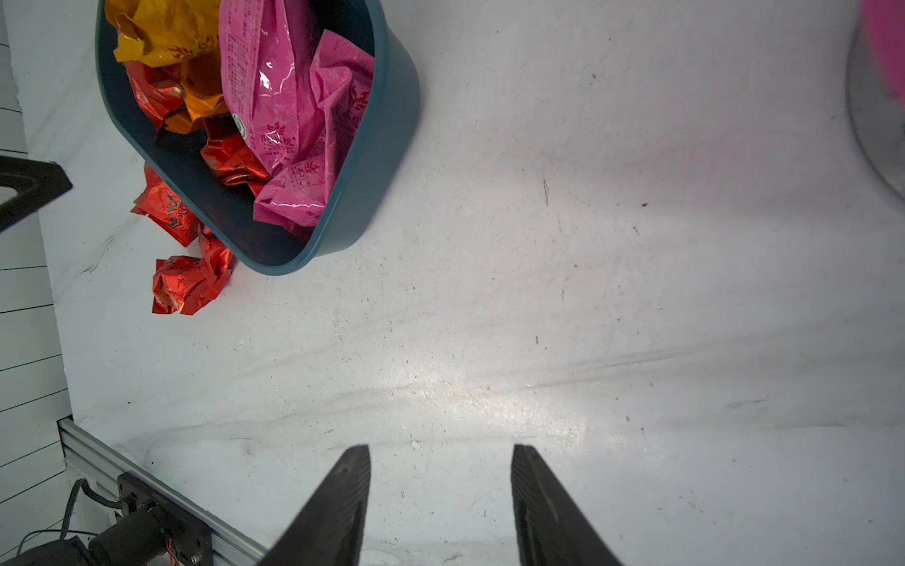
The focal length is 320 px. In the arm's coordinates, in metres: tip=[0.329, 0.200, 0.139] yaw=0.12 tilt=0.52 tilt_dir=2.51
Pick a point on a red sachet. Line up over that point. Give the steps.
Red sachet: pixel (158, 203)
Going straight down, the gripper lands at: (517, 346)
Error right in the image ≈ -0.307 m
Error up in the image ≈ 0.093 m
Image right, in the arm's axes = (cos(yaw), sin(yaw)) = (cos(0.12), sin(0.12)) = (0.993, 0.120)
Image up, in the arm's axes = (-sin(yaw), cos(yaw)) = (-0.120, 0.993)
Move = error right × image right + error up × image up = -0.307 × (0.993, 0.120) + 0.093 × (-0.120, 0.993) = (-0.316, 0.056) m
Target = tip + move = (0.329, 0.200) + (-0.316, 0.056) = (0.013, 0.256) m
Distance to move = √((-0.316)² + 0.056²) = 0.321 m
Lined up to begin with (within 0.02 m)? 0.321 ≥ 0.02, so no
